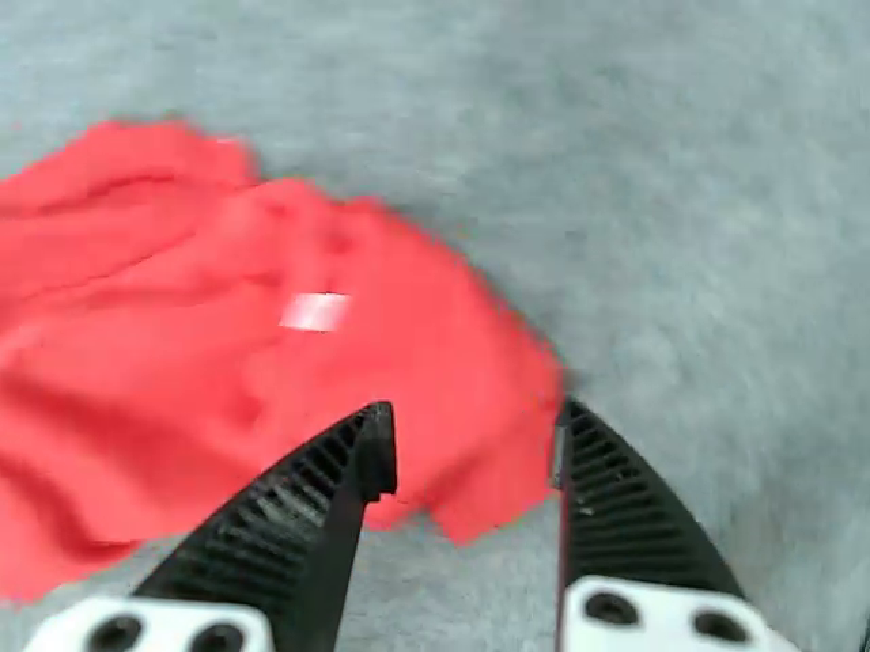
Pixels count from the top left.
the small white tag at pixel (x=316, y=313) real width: 0.6 inches
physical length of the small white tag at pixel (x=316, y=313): 1.0 inches
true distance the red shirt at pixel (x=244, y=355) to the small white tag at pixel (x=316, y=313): 1.4 inches
